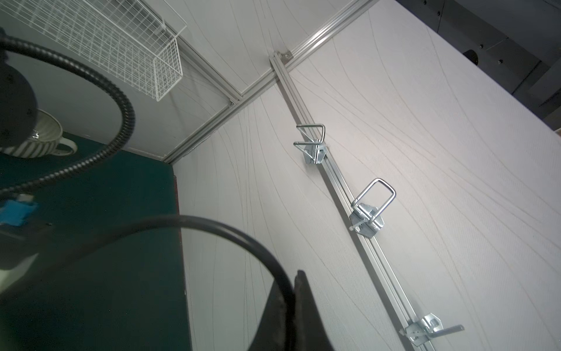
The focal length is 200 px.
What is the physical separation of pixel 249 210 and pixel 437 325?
0.486 m

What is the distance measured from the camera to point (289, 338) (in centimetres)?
7.0

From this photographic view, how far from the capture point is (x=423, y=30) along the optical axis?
1.624 feet

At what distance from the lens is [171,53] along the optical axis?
0.494 metres

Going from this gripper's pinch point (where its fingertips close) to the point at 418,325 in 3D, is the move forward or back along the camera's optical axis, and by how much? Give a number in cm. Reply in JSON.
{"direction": "forward", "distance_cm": 24.2}

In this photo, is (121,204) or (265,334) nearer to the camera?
(265,334)

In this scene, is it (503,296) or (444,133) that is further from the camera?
(444,133)

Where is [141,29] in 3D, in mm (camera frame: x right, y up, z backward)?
(-335, 303, -451)

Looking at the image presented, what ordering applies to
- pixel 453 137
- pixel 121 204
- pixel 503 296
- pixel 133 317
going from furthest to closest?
pixel 121 204 > pixel 133 317 > pixel 453 137 > pixel 503 296

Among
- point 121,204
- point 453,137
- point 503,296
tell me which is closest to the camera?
point 503,296

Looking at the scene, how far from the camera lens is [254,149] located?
26.27 inches

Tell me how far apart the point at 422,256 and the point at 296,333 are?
0.432 m

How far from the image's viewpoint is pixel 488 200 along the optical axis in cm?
36.2

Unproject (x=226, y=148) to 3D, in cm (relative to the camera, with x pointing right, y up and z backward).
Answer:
(-22.5, 7.9, -73.0)

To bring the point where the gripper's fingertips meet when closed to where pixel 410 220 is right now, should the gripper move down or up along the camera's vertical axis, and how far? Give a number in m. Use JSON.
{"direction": "down", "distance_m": 0.047}

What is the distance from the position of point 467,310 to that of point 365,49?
23.35 inches

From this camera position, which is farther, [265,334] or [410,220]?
[410,220]

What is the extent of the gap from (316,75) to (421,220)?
46.3 centimetres

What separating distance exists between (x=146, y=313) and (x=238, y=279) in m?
0.238

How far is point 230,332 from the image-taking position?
54.3 cm

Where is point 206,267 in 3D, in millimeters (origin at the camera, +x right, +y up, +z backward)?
(-260, -290, -634)

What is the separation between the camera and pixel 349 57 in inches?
22.56

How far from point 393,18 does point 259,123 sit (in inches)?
18.74

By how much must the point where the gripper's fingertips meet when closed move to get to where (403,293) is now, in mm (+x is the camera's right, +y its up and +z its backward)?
(209, -156, -262)

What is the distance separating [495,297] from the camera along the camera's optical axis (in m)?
0.331

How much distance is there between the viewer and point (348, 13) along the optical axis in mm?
583

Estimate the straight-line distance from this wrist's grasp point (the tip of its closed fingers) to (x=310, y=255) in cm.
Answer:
43.9
